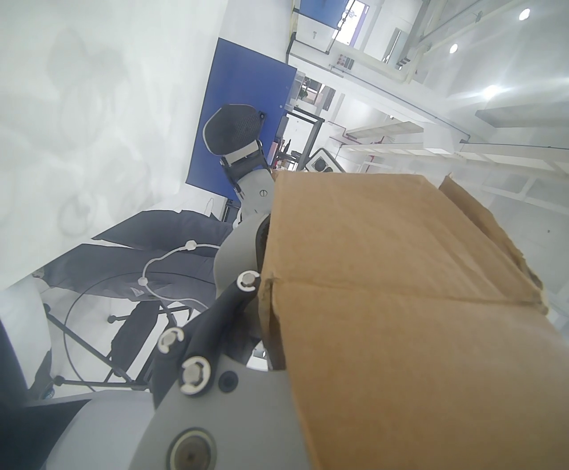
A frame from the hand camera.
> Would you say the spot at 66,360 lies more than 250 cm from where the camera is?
nope
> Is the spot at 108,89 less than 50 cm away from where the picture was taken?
yep
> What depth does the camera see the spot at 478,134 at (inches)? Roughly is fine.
181 in
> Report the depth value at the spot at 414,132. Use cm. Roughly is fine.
570 cm
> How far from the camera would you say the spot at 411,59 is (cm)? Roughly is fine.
467 cm
